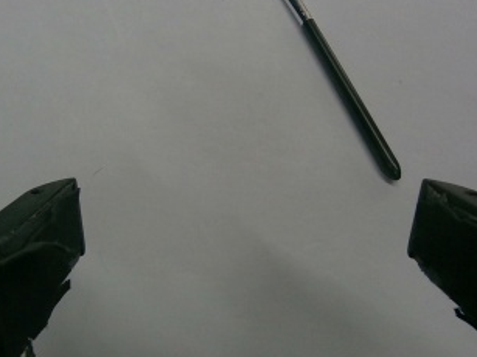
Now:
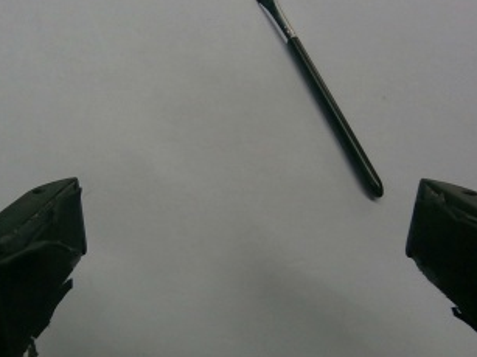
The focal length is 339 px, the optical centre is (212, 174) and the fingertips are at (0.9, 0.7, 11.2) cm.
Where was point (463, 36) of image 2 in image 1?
out of view
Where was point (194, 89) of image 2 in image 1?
[206, 71]
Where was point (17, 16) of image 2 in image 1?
out of view
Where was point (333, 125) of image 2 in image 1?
[350, 109]
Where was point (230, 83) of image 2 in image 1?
[244, 64]
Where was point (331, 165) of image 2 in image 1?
[348, 148]
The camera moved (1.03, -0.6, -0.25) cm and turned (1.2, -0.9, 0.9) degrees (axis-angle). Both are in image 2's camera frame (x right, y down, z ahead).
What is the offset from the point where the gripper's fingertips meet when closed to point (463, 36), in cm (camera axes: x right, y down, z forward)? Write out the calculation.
Match in image 1: out of view, so can't triangulate
Estimated depth ≈ 20.2 cm
Right of the camera ≈ 15.2 cm
Down from the camera ≈ -8.4 cm
From the fingertips = (right, down, depth) − fingertips = (15.2, -8.4, 20.2) − (0.9, 0.7, 11.2) = (14.3, -9.1, 9.0) cm
Would the fingertips close on that exact spot? no
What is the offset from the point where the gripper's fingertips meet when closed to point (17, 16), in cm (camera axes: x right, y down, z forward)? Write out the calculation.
Match in image 1: out of view, so can't triangulate
Estimated depth ≈ 21.9 cm
Right of the camera ≈ -12.7 cm
Down from the camera ≈ -10.4 cm
From the fingertips = (right, down, depth) − fingertips = (-12.7, -10.4, 21.9) − (0.9, 0.7, 11.2) = (-13.6, -11.1, 10.7) cm
Would the fingertips close on that exact spot? no
